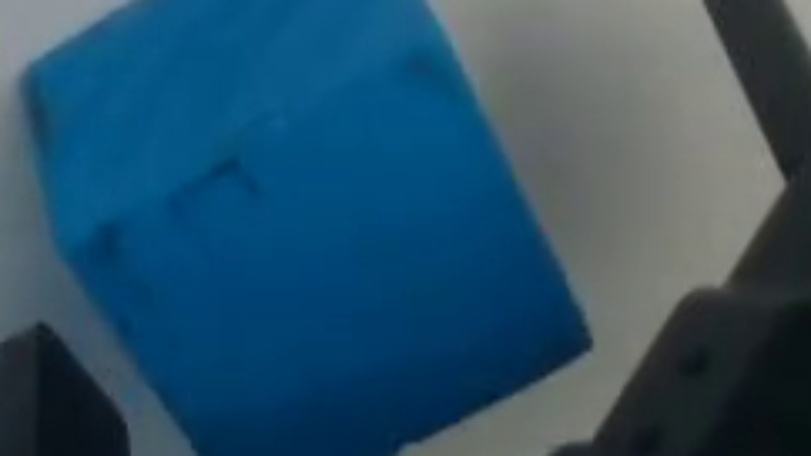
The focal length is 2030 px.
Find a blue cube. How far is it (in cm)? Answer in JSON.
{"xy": [289, 212], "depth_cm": 22.6}
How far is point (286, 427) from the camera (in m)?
0.242
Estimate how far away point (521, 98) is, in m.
0.281
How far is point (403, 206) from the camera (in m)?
0.226
